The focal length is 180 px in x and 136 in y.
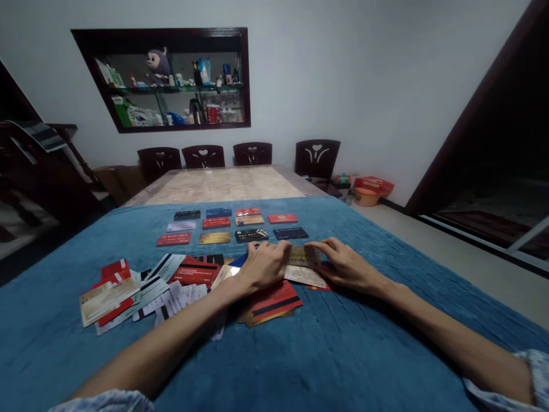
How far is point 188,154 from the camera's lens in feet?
5.69

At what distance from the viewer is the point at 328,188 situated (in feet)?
6.85

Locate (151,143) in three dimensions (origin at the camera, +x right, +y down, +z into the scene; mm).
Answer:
(-1261, -861, 1653)

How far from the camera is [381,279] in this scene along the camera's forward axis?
0.33m

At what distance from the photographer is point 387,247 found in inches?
19.65

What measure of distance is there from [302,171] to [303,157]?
0.607ft

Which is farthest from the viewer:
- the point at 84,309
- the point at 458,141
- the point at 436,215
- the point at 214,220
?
the point at 436,215

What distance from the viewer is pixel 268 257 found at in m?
0.32

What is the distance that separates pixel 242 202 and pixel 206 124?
5.040 feet

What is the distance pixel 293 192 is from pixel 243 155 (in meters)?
1.24

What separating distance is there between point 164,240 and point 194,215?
16.2cm

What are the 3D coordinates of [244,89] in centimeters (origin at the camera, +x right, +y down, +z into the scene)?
(-27.9, -139.2, 160.3)

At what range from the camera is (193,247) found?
0.44 m

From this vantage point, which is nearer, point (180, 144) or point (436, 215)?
point (180, 144)

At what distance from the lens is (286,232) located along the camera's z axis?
20.69 inches

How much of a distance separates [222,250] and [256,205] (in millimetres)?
313

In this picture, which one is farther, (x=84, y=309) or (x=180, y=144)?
(x=180, y=144)

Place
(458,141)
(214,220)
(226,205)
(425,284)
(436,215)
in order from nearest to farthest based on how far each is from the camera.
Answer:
(425,284) → (214,220) → (226,205) → (458,141) → (436,215)

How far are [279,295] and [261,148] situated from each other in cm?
188.0

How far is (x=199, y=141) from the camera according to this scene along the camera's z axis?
1729 millimetres

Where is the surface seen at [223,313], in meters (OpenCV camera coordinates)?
(-0.082, 0.229, 0.278)

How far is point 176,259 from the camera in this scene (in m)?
0.38

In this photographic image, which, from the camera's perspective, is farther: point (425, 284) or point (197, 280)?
point (425, 284)
